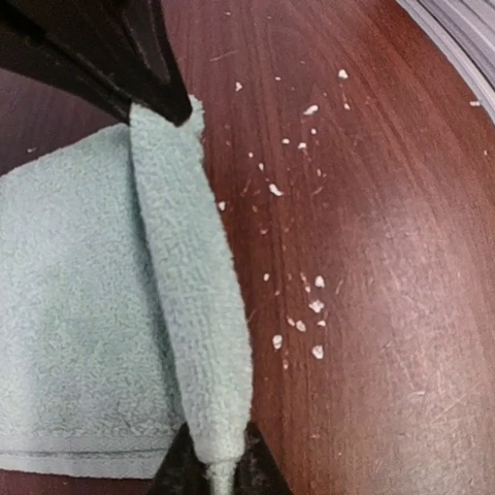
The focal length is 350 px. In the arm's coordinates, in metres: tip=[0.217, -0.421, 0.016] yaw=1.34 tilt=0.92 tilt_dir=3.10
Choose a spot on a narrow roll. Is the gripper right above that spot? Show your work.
Narrow roll: pixel (188, 300)
Going straight down, the gripper lands at: (223, 436)
Error right in the image ≈ -0.001 m
Error up in the image ≈ 0.034 m
Image right, in the arm's axes = (cos(yaw), sin(yaw)) = (cos(1.34), sin(1.34)) = (0.229, 0.973)
Image up, in the arm's axes = (-sin(yaw), cos(yaw)) = (-0.973, 0.229)
Move = error right × image right + error up × image up = -0.001 × (0.229, 0.973) + 0.034 × (-0.973, 0.229) = (-0.033, 0.007) m
Target = tip + move = (0.217, -0.421) + (-0.033, 0.007) = (0.184, -0.414) m
Distance to move = √((-0.033)² + 0.007²) = 0.034 m
Lined up (within 0.02 m)? 0.034 ≥ 0.02, so no
